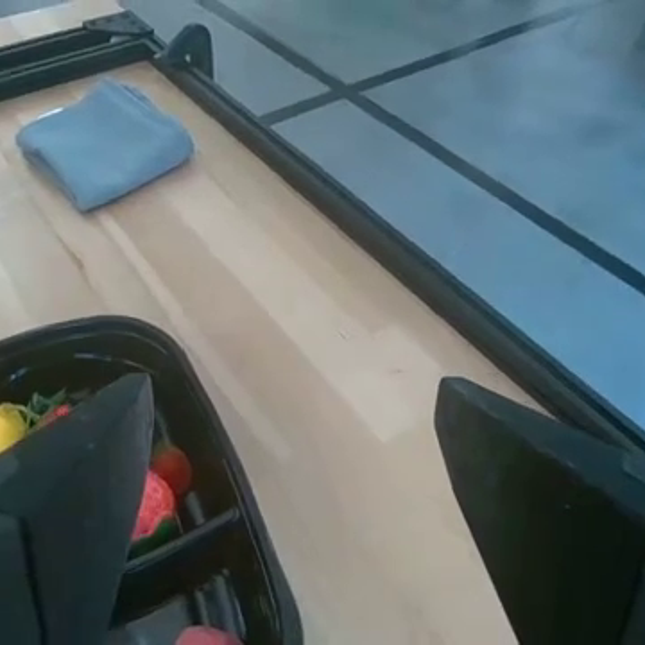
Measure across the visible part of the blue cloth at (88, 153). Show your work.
Physical size ≈ 12.1 cm
Opposite edges: (49, 177), (160, 111)
Apparent size = √((160 - 49)² + (177 - 111)²) = 129 px
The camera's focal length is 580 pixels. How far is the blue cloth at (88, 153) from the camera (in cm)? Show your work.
Distance from the camera = focal length × physical size / apparent size = 580 × 12.1 / 129 = 54.4 cm
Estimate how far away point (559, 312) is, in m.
1.539
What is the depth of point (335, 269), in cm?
44.0
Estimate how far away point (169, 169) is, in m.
0.519
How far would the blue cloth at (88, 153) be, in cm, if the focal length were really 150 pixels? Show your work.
Distance from the camera = focal length × physical size / apparent size = 150 × 12.1 / 129 = 14.1 cm
